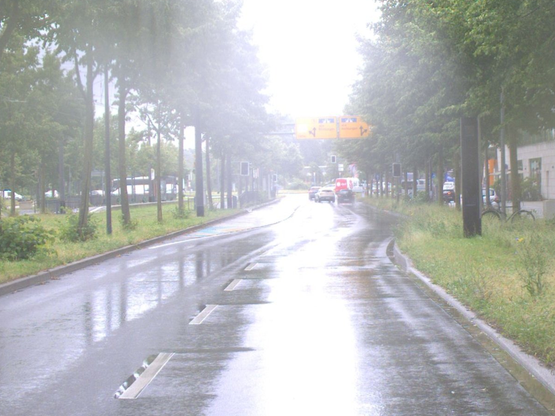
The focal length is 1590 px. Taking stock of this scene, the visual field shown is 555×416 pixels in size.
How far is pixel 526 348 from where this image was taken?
13979mm

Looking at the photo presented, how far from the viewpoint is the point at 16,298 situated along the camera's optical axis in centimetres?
2031

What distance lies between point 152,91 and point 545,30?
107 ft

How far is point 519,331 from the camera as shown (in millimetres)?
14957

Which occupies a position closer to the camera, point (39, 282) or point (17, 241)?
point (39, 282)

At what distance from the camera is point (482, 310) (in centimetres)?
1817

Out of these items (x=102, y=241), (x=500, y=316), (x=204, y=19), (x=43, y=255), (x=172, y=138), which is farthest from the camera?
(x=172, y=138)

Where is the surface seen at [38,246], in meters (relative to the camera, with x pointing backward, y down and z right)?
(-29.06, 0.69, -4.34)

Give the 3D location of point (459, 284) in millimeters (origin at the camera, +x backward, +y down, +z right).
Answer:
(-22195, 1073, 2543)

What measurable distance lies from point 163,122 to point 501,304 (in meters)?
43.3

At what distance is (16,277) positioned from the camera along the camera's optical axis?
22901 mm

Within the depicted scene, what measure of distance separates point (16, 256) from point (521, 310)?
47.9 ft

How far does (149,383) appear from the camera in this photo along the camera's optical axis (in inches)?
473

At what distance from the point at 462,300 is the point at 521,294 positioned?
3.42m

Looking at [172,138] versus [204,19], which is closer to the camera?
[204,19]

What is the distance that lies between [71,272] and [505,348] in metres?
13.0

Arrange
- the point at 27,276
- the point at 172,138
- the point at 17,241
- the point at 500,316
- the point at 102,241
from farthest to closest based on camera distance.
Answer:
the point at 172,138 → the point at 102,241 → the point at 17,241 → the point at 27,276 → the point at 500,316

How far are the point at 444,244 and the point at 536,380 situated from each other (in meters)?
18.5

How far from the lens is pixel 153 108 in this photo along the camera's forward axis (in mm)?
58773

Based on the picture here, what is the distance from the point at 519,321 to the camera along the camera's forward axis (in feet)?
51.3

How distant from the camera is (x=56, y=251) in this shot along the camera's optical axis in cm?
2803

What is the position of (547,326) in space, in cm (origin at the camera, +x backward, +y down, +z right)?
(-1364, 102, 233)

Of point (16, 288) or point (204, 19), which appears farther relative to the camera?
point (204, 19)
